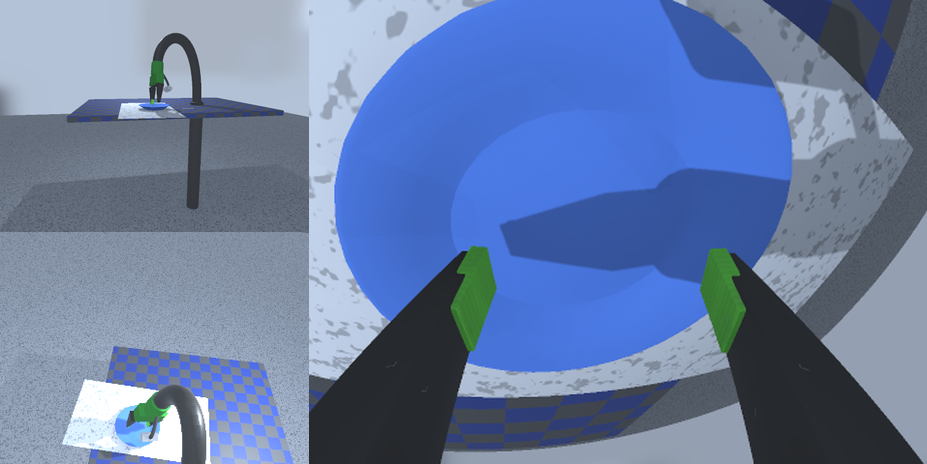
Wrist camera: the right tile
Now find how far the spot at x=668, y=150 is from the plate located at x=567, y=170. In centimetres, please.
about 4.0 centimetres
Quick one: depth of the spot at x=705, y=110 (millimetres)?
about 101 millimetres
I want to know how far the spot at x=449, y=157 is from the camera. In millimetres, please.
about 90 millimetres
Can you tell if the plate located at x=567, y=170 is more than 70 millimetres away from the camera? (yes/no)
yes
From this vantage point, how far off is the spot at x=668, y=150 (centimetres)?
about 11.8 centimetres
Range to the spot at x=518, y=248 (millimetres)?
about 128 millimetres
